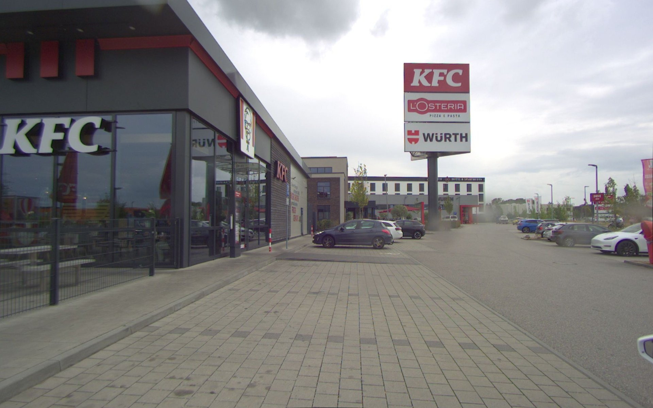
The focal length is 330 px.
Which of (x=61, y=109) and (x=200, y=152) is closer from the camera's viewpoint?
(x=61, y=109)

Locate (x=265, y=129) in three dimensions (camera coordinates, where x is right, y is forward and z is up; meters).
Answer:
(-3.21, 16.81, 3.70)

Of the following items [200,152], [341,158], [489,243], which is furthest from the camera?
[341,158]

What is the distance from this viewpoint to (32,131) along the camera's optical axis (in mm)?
9131

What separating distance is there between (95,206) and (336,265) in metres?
41.2

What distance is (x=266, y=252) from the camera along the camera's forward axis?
12.3 metres

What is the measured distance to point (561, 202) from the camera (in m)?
59.3

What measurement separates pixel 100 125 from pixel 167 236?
3399mm

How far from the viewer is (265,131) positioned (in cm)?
1698

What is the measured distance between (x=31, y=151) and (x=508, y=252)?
17464 millimetres

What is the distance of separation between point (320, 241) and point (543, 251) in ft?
35.2

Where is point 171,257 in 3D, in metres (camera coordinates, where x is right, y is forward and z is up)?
(-4.05, 8.65, -1.26)

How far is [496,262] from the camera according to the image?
37.4 feet

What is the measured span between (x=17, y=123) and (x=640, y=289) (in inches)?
623

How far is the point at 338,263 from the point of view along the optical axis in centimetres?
1050

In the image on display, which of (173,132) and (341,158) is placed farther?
(341,158)

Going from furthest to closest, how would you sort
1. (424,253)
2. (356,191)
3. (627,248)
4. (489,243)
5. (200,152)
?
(200,152), (356,191), (489,243), (627,248), (424,253)

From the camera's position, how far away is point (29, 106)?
913 centimetres

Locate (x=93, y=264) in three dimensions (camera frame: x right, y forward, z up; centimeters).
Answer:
(-626, 892, -148)

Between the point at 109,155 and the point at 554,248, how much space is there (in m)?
20.2

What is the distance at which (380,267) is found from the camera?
32.3 feet

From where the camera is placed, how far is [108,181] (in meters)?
9.04

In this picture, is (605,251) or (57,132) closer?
(57,132)
